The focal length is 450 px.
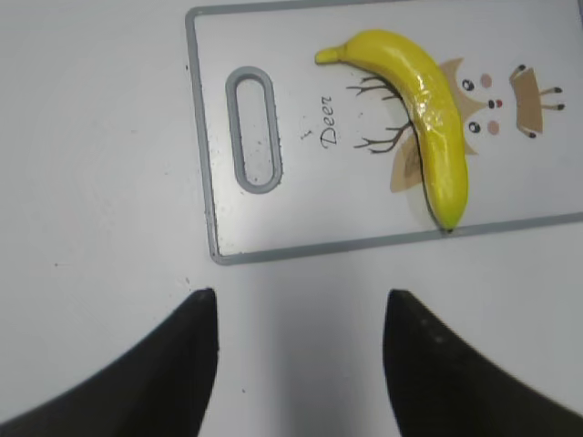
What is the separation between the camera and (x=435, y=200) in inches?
14.10

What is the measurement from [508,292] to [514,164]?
0.110 metres

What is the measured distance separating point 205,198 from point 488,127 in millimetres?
249

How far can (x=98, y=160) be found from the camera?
0.375 metres

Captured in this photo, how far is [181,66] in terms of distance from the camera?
0.382m

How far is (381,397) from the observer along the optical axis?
37.5cm

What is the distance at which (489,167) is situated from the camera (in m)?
0.386

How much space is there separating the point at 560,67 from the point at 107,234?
413mm

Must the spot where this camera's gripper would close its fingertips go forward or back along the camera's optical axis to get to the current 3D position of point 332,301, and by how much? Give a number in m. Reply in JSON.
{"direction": "forward", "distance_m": 0.258}

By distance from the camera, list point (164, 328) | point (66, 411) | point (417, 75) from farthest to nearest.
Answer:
1. point (417, 75)
2. point (164, 328)
3. point (66, 411)

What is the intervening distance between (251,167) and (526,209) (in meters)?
0.237

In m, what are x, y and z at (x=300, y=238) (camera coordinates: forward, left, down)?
(0.375, -0.006, 0.028)

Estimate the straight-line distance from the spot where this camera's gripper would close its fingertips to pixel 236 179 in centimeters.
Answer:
26.6

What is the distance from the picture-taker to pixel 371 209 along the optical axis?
37.9cm

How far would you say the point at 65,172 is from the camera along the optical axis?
0.373 meters

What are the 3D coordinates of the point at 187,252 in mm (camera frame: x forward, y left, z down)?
(374, 89, 39)

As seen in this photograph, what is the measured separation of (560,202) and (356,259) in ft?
0.599

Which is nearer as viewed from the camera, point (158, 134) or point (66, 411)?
point (66, 411)

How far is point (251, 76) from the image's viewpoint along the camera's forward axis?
0.381m

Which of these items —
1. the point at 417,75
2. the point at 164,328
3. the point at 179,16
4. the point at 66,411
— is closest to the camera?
the point at 66,411

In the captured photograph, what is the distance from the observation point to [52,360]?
0.365 m

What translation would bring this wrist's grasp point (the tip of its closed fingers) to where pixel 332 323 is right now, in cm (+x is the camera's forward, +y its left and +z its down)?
(25.7, -3.1, 6.7)

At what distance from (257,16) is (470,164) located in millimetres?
222

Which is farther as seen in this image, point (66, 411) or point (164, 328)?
point (164, 328)

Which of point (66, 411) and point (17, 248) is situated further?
point (17, 248)

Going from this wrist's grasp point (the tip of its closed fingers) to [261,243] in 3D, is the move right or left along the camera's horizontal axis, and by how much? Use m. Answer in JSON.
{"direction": "left", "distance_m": 0.029}

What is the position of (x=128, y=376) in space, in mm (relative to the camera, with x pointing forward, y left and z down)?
(77, 28, 29)
